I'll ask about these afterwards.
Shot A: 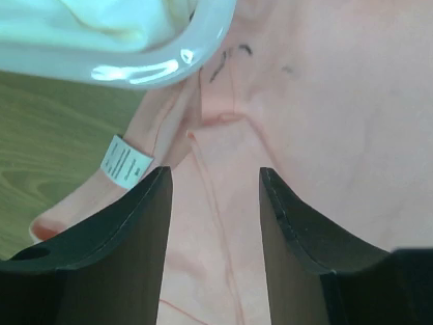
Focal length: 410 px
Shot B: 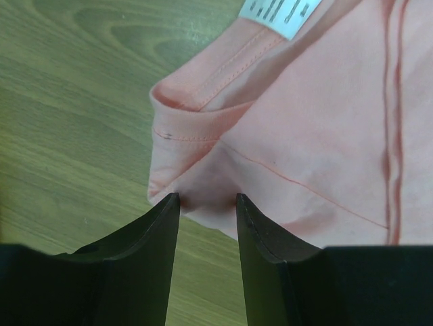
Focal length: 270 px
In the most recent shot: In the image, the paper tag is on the right.
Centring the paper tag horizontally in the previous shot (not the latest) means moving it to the right.
